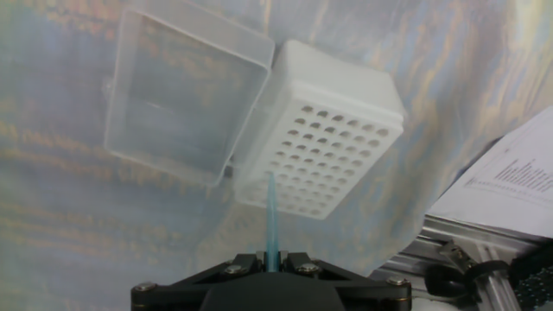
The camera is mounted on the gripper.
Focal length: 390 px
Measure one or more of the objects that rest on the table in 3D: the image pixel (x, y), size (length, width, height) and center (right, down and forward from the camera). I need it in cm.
- white pipette tip box: [320, 122]; [10.8, 8.3, 5.5]; [2.0, -1.5, 27.9] cm

